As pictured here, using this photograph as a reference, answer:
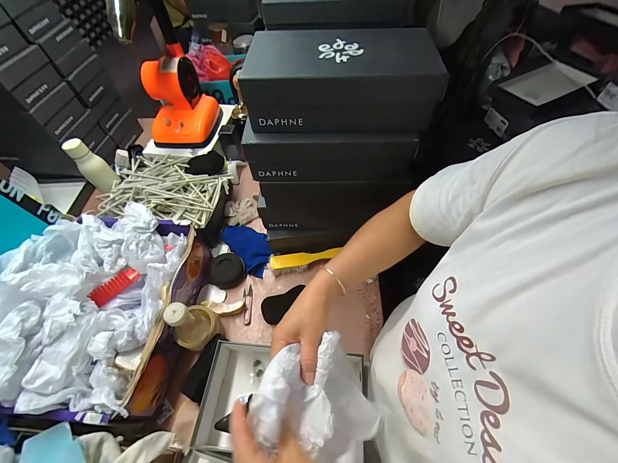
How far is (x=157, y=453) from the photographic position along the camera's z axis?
0.439 metres

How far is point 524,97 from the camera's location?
84.9 cm

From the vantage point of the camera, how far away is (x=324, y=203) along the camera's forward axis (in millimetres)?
591

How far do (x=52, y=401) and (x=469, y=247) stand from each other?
0.642 metres

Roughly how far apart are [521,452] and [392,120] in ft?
1.337

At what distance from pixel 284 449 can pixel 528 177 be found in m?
0.338

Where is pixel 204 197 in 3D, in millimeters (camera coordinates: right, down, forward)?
(-297, -98, 771)

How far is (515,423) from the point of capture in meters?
0.191

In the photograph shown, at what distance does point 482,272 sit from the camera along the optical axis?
0.239 metres

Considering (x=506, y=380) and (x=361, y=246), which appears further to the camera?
(x=361, y=246)

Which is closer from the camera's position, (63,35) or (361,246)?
(361,246)

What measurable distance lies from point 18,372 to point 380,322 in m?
0.658

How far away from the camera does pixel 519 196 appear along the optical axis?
22.4 centimetres

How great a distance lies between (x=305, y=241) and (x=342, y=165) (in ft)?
0.903

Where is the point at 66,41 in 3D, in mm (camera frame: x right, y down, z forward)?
(-691, -541, 774)

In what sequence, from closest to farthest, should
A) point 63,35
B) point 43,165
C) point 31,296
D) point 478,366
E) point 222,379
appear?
point 478,366
point 31,296
point 222,379
point 63,35
point 43,165

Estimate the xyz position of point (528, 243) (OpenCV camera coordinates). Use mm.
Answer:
(171, 10, 211)

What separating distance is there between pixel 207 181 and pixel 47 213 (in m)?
0.348

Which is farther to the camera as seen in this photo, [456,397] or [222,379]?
[222,379]

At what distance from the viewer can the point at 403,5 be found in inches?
25.29

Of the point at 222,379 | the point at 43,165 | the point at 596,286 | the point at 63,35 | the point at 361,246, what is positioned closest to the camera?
the point at 596,286

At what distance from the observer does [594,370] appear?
155 mm

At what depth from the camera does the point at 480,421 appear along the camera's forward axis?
0.699ft
